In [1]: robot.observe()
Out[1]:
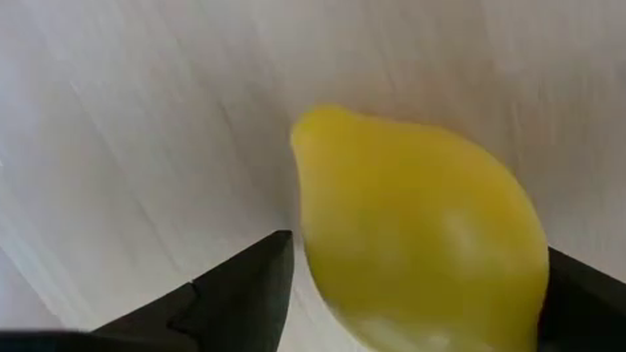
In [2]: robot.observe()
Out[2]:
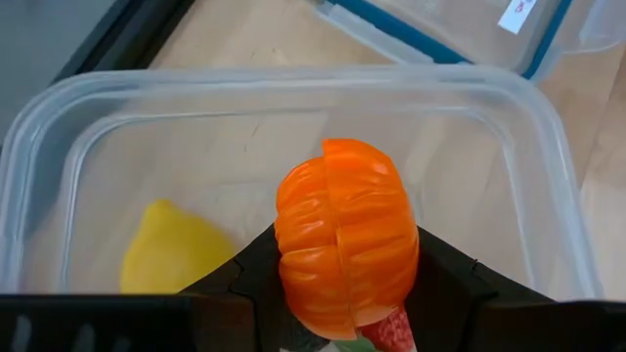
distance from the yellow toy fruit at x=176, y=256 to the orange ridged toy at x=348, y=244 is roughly 2.8 in
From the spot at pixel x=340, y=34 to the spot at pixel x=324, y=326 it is 6.1 in.
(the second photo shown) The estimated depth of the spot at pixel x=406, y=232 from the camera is 3.1 in.
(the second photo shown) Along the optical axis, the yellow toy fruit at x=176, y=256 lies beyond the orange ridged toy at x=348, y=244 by 1.6 in.
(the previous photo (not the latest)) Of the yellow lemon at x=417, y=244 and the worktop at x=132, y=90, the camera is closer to the yellow lemon.
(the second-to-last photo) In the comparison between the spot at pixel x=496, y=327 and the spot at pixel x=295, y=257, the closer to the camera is the spot at pixel x=496, y=327.
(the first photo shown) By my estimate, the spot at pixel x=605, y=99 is 3.4 in from the camera.
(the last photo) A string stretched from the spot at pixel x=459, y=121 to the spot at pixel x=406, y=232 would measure 4.7 in.
